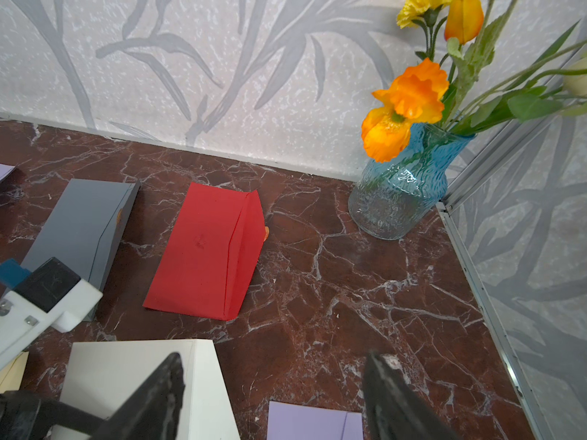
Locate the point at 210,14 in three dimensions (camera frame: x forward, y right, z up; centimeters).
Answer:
(36.9, -12.8, 29.3)

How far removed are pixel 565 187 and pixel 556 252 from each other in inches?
3.85

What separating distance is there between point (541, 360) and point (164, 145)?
0.75 meters

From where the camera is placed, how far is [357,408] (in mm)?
306

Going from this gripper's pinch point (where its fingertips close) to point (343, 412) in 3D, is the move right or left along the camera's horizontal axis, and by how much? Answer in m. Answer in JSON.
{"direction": "right", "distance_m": 0.066}

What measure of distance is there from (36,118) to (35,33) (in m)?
0.15

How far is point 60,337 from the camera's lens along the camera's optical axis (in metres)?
0.27

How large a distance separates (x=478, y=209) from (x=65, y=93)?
0.87m

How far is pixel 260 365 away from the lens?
0.30 metres

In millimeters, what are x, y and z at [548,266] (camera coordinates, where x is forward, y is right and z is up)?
(436, 406, -69)

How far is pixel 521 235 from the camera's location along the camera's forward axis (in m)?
0.48

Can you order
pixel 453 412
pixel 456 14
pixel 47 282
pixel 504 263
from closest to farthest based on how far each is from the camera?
pixel 47 282 < pixel 456 14 < pixel 453 412 < pixel 504 263

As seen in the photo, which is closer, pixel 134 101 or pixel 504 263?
pixel 134 101

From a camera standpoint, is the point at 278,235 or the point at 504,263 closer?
the point at 278,235

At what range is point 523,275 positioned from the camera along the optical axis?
0.47m

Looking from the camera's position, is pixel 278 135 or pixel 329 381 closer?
pixel 329 381

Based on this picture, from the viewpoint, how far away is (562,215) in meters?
0.43

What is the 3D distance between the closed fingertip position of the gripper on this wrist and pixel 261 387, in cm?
24.1

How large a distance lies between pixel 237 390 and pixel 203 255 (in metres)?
0.17

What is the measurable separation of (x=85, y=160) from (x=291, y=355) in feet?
1.54

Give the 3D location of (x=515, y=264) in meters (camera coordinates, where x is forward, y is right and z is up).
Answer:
(0.481, 0.395, -0.075)

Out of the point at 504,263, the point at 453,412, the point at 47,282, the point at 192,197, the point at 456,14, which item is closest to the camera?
the point at 47,282

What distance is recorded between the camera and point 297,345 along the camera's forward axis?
330 mm

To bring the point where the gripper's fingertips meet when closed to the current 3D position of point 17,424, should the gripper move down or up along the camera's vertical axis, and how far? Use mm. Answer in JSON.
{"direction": "down", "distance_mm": 54}

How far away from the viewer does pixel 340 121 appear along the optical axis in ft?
1.65

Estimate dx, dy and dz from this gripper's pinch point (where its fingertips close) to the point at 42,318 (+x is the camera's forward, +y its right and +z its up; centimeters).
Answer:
(6.2, -16.8, -1.3)

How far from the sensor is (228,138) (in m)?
0.52
